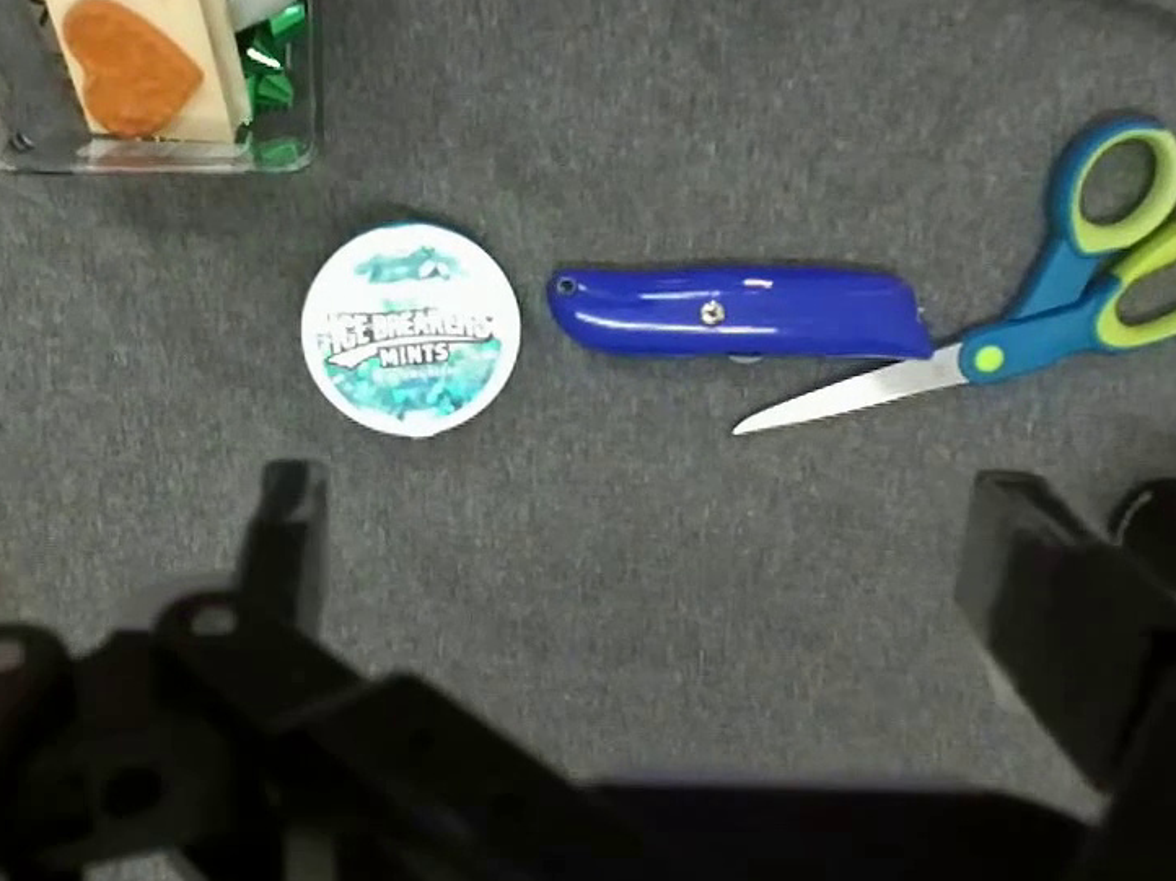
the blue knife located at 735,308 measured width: 3.2 cm
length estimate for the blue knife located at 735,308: 13.2 cm
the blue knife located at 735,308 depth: 43.1 cm
